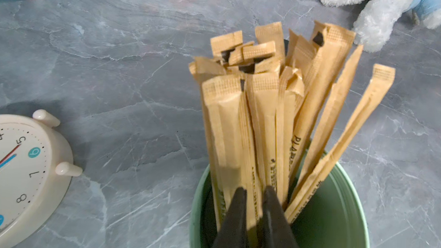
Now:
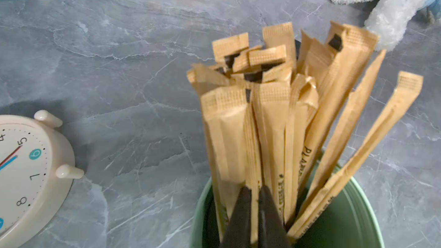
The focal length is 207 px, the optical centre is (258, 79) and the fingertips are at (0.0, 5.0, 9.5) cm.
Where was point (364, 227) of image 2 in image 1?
[350, 212]
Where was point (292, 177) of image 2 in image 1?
[283, 163]
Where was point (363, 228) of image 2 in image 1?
[349, 213]
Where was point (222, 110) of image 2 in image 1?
[220, 96]
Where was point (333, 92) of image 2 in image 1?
[317, 84]
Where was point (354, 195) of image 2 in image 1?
[341, 182]
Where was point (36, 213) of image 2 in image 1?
[36, 209]
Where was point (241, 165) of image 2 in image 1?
[237, 149]
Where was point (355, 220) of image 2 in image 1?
[342, 205]
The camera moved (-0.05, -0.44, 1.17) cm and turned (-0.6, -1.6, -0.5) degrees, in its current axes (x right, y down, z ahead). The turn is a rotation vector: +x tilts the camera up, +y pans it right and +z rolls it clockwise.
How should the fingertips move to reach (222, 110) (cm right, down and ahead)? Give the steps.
Match in image 1: (220, 96)
Lens distortion: small, but non-square pixels can throw off triangulation
Depth by eye ≈ 7.7 cm
Right of the camera = (x - centre x) · depth / focal length = (222 - 258) · 7.7 / 207 = -1.3 cm
Down from the camera = (y - centre y) · depth / focal length = (110 - 79) · 7.7 / 207 = 1.2 cm
Offset = (right, down, depth) - fingertips = (-1.3, 1.2, 7.7) - (0.0, 5.0, 9.5) = (-1.3, -3.8, -1.8) cm
Would closing now pinch that exact spot? no
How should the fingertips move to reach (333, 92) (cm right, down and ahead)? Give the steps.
Match in image 1: (317, 84)
Lens distortion: small, but non-square pixels can throw off triangulation
Depth by eye ≈ 9.5 cm
Right of the camera = (x - centre x) · depth / focal length = (333 - 258) · 9.5 / 207 = 3.4 cm
Down from the camera = (y - centre y) · depth / focal length = (92 - 79) · 9.5 / 207 = 0.6 cm
Offset = (right, down, depth) - fingertips = (3.4, 0.6, 9.5) - (0.0, 5.0, 9.5) = (3.4, -4.4, 0.0) cm
Would closing now pinch that exact spot? no
